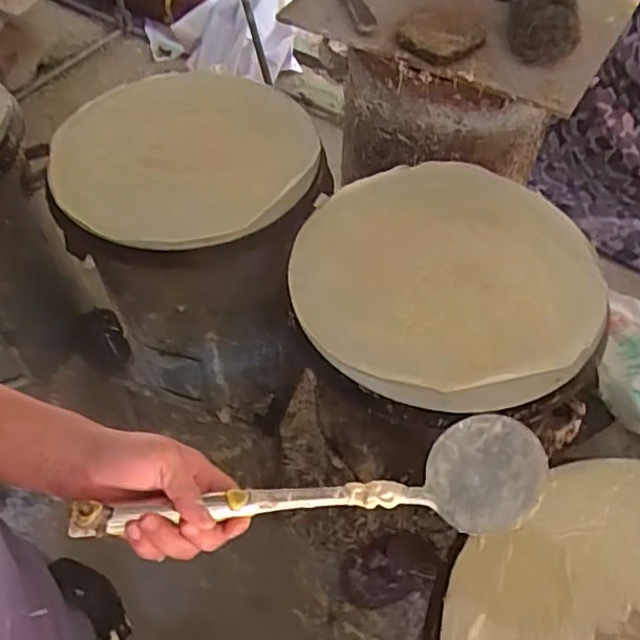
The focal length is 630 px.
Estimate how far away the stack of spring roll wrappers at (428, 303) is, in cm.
80.7
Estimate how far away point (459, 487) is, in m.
0.433
